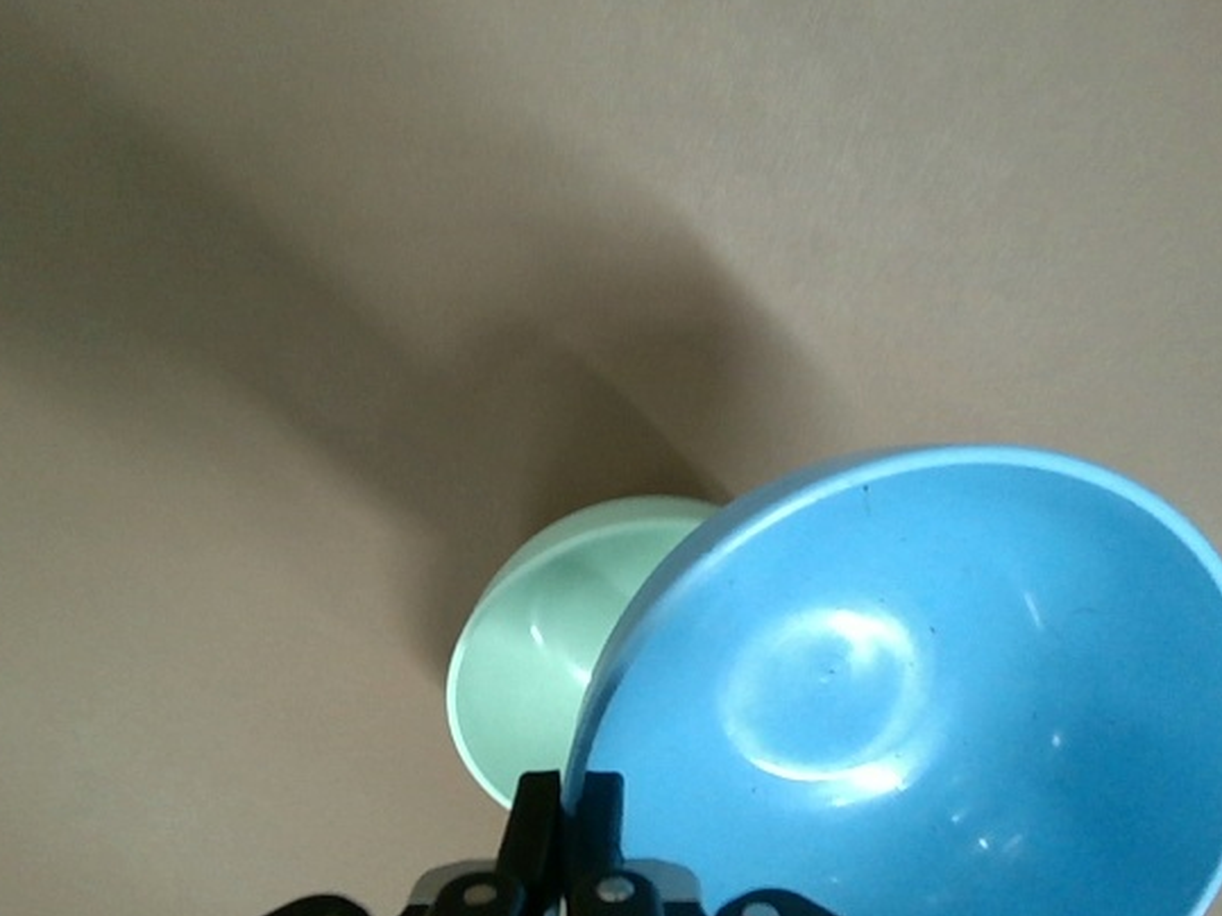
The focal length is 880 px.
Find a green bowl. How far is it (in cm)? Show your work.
Position in the image: (552, 640)
Endpoints: (469, 772), (631, 497)
Apparent size = √((631 - 469)² + (772 - 497)²) = 319 px
True size ≈ 10.5 cm
Depth = focal length · true size / apparent size = 880 · 10.5 / 319 = 29.0 cm
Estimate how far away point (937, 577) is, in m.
0.174
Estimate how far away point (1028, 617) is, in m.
0.172
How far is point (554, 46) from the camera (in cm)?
25.0
